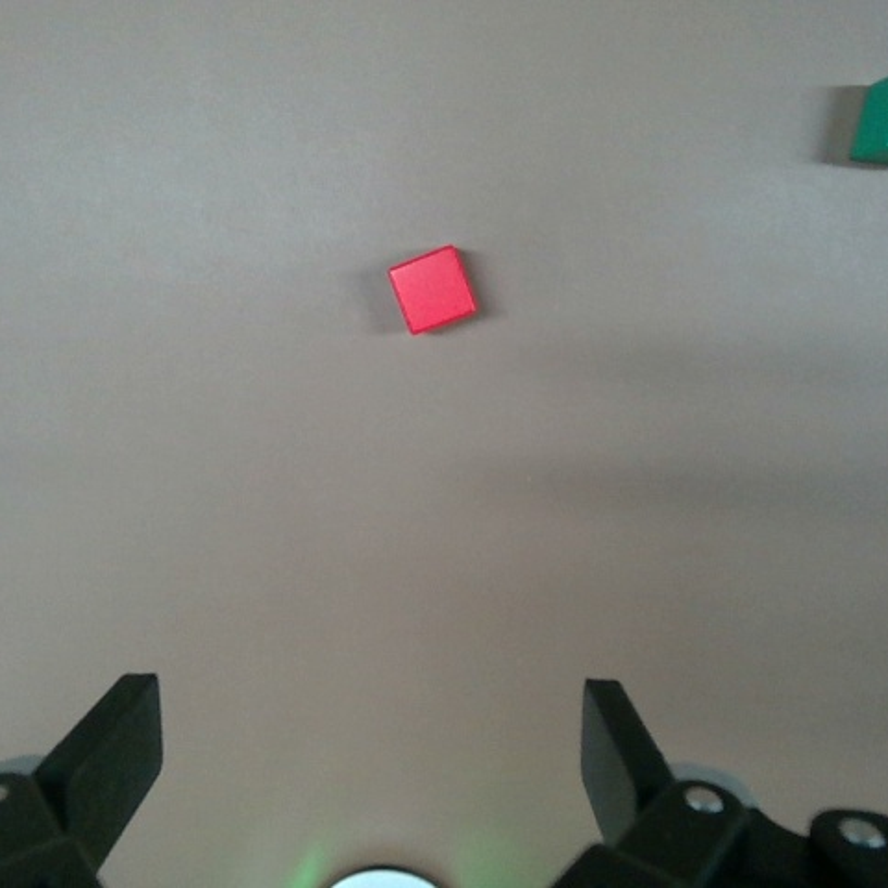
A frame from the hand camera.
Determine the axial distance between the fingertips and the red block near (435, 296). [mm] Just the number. 347
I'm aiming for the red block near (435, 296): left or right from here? right
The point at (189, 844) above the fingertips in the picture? no
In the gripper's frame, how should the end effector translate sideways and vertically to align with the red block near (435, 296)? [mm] right by 22; up by 140
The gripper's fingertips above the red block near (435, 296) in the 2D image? no
